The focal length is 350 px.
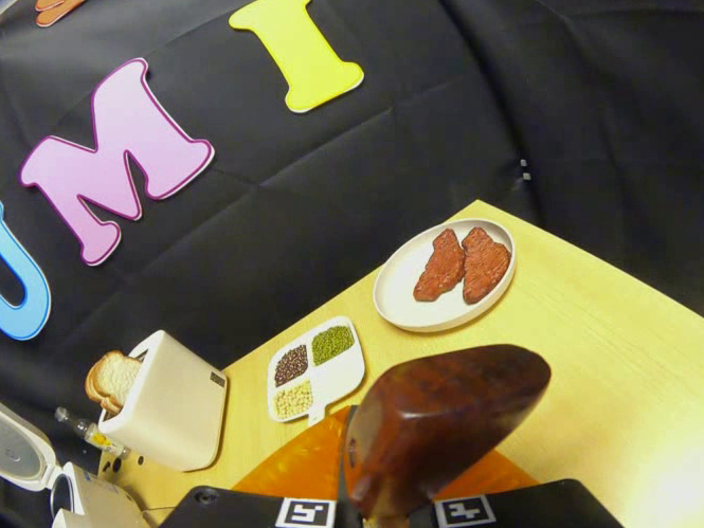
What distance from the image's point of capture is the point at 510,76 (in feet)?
1.86

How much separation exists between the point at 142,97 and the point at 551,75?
793 mm

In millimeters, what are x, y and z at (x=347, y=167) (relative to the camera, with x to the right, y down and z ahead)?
(-10, -207, 621)

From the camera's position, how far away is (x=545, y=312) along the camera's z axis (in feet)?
0.95

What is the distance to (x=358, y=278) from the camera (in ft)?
2.31

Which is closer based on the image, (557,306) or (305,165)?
(557,306)

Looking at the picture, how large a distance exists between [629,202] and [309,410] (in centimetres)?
75.4

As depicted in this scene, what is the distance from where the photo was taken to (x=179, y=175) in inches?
21.34

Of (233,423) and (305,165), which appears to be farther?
(305,165)

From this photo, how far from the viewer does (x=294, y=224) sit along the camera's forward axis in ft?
2.08

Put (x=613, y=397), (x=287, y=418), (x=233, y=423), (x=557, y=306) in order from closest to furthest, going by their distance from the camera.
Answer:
(x=613, y=397) < (x=557, y=306) < (x=287, y=418) < (x=233, y=423)

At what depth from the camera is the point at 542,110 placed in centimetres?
57.4

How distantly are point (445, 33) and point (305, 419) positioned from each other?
848mm

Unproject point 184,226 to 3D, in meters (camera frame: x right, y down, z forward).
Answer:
(-0.314, -0.077, 0.577)

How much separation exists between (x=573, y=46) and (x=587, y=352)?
61.7 cm

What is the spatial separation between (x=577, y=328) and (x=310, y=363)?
1.075 feet

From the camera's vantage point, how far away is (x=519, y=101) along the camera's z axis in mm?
603

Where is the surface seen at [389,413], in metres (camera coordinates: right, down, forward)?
(0.006, 0.028, 0.050)

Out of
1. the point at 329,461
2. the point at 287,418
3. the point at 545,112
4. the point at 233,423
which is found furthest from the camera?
the point at 545,112

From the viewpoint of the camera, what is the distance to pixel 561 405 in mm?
208

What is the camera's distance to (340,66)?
541 millimetres

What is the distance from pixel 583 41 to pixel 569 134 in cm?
24.6
